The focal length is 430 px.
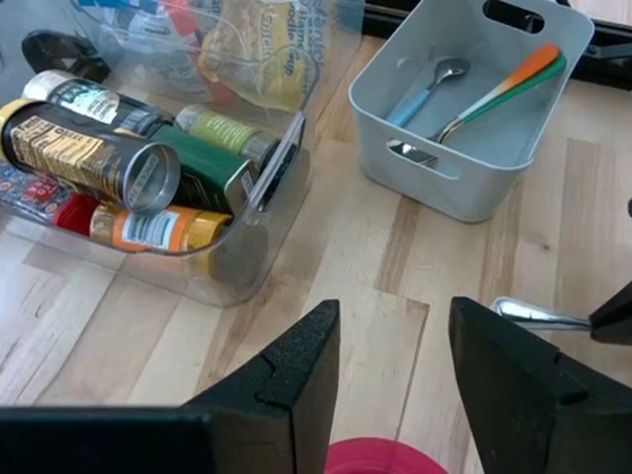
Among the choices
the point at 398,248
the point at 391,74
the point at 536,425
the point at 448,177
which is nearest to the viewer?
the point at 536,425

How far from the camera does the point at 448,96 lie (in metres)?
0.401

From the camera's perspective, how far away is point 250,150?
1.034 feet

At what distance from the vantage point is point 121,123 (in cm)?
33.0

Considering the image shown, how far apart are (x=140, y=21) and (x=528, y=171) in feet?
1.146

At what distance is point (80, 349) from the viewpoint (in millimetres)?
310

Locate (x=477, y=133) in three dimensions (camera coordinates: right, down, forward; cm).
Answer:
(14.7, -9.4, 37.6)

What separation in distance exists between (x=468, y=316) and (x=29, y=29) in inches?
16.73

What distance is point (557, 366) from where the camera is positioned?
65 millimetres

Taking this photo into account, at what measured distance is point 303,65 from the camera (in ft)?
1.192

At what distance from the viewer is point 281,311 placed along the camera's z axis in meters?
0.312

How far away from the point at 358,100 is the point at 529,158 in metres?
0.134

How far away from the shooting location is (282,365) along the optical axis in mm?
72

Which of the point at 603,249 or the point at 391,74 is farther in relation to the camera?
the point at 391,74

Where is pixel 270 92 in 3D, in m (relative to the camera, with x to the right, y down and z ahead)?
(-0.038, -0.125, 0.376)

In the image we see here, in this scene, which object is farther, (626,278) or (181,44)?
(181,44)

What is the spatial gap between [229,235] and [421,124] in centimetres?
21.9
